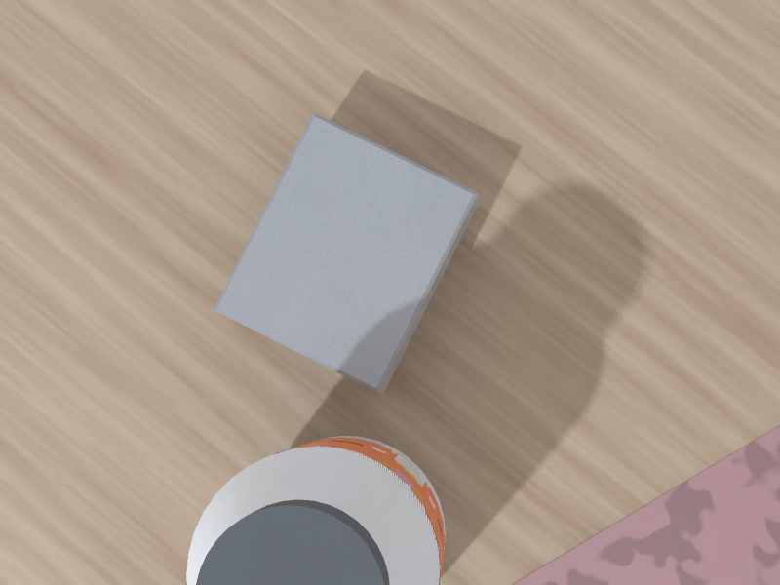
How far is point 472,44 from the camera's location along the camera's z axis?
14.07 inches

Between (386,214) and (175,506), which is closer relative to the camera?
(386,214)

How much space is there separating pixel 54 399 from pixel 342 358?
0.074 m

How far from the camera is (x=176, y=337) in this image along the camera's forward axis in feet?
1.170

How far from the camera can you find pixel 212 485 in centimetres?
35.4

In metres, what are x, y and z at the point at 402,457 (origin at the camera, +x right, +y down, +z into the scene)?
(0.003, 0.036, 0.336)

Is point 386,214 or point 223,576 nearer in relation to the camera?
point 223,576

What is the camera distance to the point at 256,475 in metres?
0.270

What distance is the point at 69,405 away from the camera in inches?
14.05

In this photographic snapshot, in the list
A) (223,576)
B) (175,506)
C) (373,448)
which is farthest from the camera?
(175,506)

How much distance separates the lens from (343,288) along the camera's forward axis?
33.1 cm

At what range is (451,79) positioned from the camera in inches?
14.06

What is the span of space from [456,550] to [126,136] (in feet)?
0.404

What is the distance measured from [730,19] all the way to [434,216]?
87 millimetres

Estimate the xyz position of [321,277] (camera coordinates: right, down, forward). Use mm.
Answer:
(-15, -3, 331)

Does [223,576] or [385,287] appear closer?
[223,576]

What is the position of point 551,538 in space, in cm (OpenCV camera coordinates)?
(3.7, 5.6, 34.9)

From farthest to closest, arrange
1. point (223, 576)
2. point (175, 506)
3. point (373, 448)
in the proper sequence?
point (175, 506) > point (373, 448) > point (223, 576)

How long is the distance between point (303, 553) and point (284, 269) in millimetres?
104

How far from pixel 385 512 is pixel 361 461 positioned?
1.3cm

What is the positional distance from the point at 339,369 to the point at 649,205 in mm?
83

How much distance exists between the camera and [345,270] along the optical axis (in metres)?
0.331

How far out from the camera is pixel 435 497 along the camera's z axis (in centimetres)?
34.0
